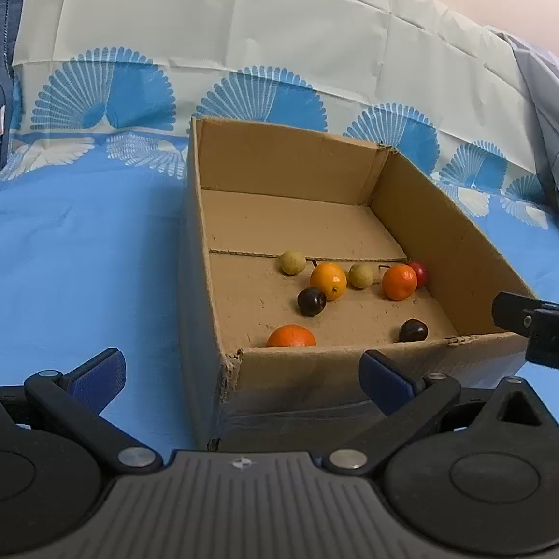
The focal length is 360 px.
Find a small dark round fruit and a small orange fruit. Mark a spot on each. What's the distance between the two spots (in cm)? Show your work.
Small dark round fruit: pixel (312, 299), depth ≈ 31.9 cm
Small orange fruit: pixel (328, 275), depth ≈ 33.8 cm
Offset across the image ≈ 2.9 cm
Depth offset = 33.8 - 31.9 = 1.9 cm
Total distance = √(offset across the image² + depth offset²) = √(2.9² + 1.9²) = 3.5 cm
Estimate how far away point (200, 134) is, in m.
0.415
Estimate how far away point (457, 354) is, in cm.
18.7
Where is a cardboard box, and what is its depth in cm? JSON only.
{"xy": [269, 190], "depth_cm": 48.5}
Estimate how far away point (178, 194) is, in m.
0.502
